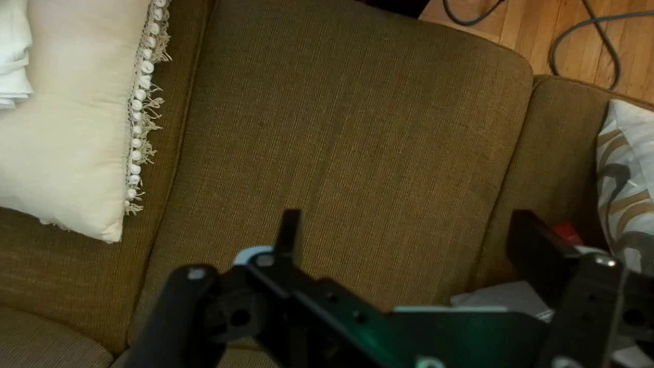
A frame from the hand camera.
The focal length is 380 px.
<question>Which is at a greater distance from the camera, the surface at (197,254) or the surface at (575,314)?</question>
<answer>The surface at (197,254)</answer>
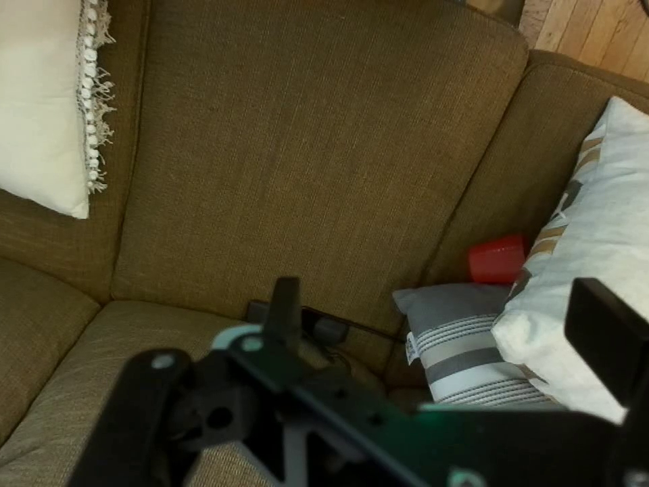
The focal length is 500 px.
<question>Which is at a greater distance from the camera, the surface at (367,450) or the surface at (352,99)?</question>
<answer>The surface at (352,99)</answer>
